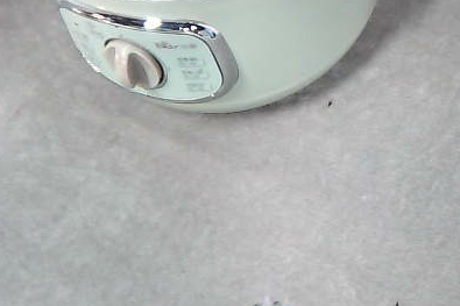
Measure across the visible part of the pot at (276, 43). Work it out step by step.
True size ≈ 21.6 cm
Edge pixels: (64, 25), (366, 25)
Apparent size = 366 - 64 = 302 px
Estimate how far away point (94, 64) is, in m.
0.39
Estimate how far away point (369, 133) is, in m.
0.39
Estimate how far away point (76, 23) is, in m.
0.35
